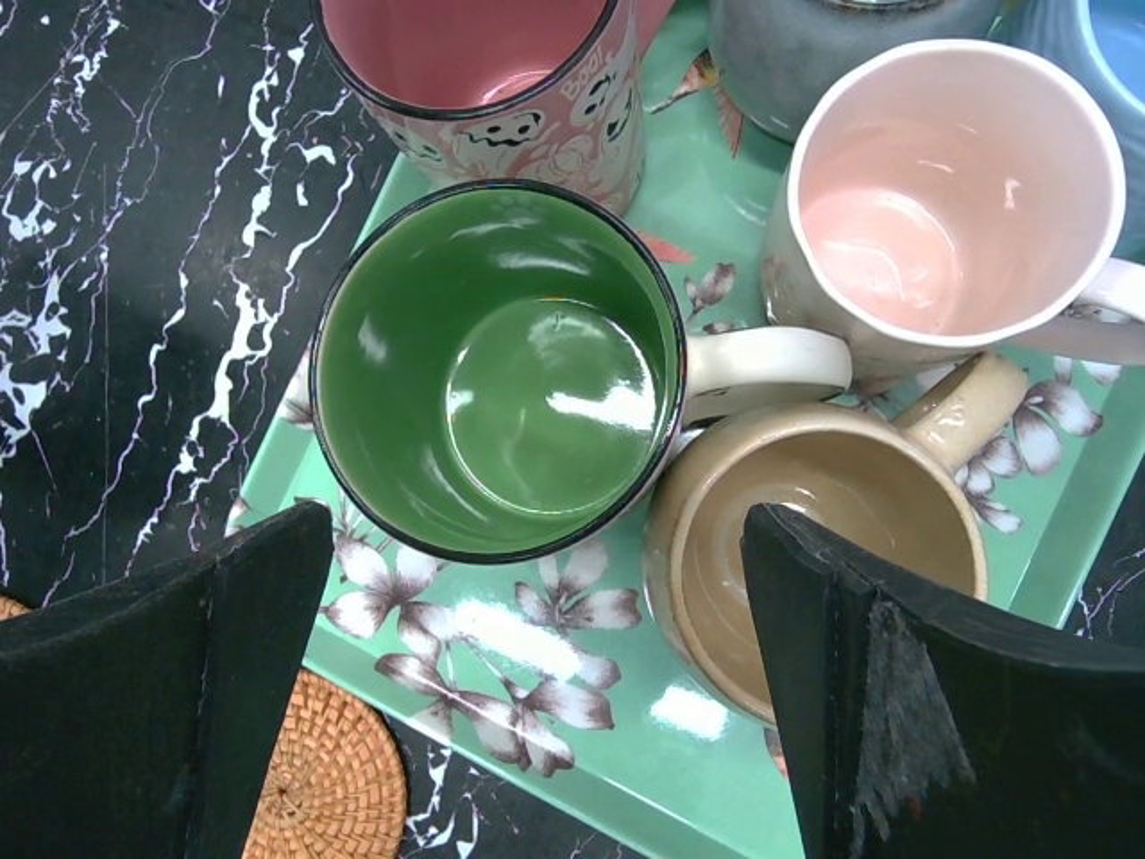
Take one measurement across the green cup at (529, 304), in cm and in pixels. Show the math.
True span ~ 9.5 cm
Endpoints: (460, 184), (638, 495)
Apparent span = sqrt((638 - 460)**2 + (495 - 184)**2) = 358 px
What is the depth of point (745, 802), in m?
0.274
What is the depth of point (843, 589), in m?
0.098
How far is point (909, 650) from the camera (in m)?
0.080
